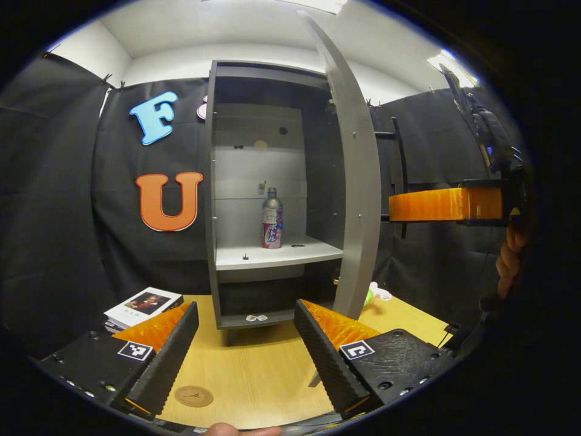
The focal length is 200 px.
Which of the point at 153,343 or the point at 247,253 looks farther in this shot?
the point at 247,253

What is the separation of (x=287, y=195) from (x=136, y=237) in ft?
2.236

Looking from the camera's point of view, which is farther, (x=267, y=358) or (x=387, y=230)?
(x=387, y=230)

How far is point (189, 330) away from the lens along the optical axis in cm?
10.3

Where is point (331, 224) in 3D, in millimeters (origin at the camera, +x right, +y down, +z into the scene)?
(120, 22, 556)

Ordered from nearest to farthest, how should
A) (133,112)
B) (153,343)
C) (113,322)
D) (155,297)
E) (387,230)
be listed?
(153,343), (113,322), (155,297), (133,112), (387,230)

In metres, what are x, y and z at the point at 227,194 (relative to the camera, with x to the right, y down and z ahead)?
(-0.208, -0.089, 0.615)

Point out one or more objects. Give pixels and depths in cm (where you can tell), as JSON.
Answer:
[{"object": "bottle", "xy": [272, 218], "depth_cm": 54.5}, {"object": "cabinet door", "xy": [356, 194], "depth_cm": 42.3}, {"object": "small plush toy", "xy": [376, 295], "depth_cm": 65.8}, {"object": "round coaster", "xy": [193, 396]}, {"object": "wooden table", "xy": [253, 369]}]

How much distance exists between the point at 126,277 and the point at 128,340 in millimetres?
912

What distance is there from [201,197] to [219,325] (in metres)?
0.580

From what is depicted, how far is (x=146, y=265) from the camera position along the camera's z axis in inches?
26.20

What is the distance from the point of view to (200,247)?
0.751 m

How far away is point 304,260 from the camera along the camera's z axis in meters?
0.450

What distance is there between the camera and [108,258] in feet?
1.912

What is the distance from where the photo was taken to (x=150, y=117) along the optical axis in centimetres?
63.5

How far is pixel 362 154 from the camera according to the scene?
389 millimetres

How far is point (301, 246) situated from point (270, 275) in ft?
0.761

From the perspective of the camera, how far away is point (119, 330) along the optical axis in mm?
294
